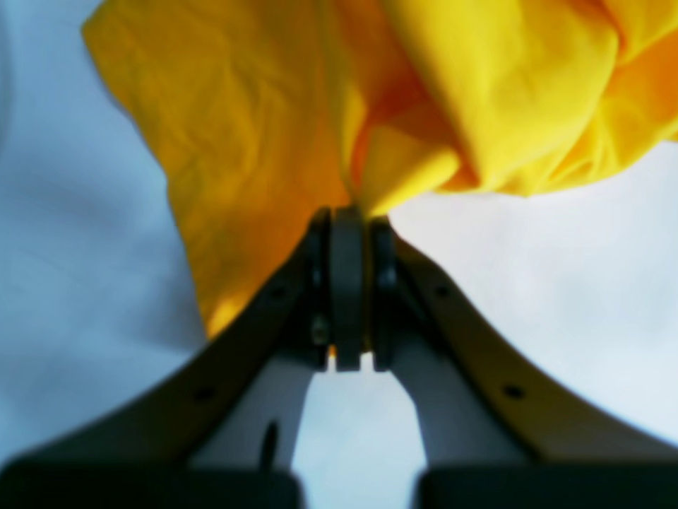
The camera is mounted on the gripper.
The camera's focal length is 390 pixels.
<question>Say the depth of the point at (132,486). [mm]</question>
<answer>40</answer>
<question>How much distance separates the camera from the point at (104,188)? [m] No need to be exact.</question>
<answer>0.18</answer>
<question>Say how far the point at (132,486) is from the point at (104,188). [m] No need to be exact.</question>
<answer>0.17</answer>
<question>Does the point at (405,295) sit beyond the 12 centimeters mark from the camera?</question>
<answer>No.</answer>
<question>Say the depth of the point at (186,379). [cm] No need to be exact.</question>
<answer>6</answer>
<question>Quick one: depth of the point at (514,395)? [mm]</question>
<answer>58</answer>
